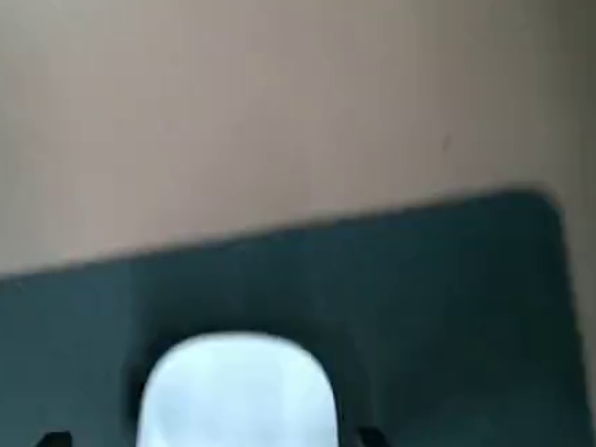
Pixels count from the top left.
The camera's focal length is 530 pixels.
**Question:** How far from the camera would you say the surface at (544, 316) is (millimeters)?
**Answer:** Looks like 162 millimeters.

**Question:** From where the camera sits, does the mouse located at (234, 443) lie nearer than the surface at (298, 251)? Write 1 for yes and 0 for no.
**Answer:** 1

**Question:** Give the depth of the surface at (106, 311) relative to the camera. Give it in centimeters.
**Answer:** I'd estimate 16.0 centimeters.

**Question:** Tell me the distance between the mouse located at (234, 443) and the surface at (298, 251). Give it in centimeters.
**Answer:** approx 5.8 centimeters

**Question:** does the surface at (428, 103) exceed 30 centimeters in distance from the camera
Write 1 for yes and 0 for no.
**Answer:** 0

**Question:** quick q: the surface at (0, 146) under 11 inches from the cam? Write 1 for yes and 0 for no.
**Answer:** 1

